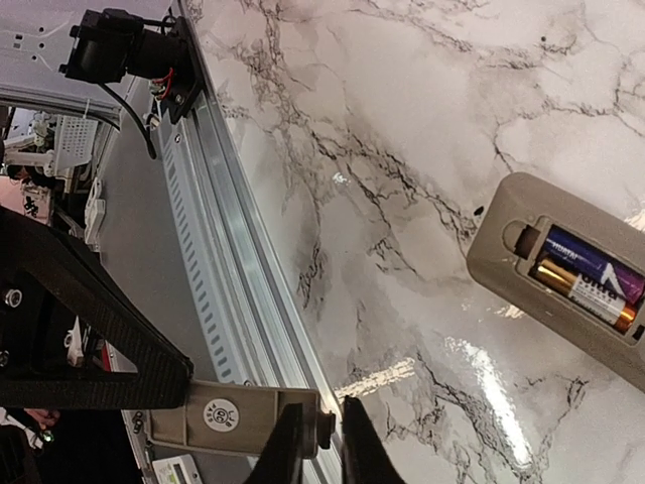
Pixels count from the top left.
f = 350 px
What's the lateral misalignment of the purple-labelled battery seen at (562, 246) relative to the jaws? right: 8.7 cm
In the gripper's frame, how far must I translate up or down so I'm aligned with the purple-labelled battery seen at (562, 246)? up: 4.0 cm
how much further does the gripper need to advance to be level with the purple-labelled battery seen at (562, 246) about 2.9 cm
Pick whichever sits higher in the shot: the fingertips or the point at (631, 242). the point at (631, 242)
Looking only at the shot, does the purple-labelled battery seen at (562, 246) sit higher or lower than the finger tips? higher
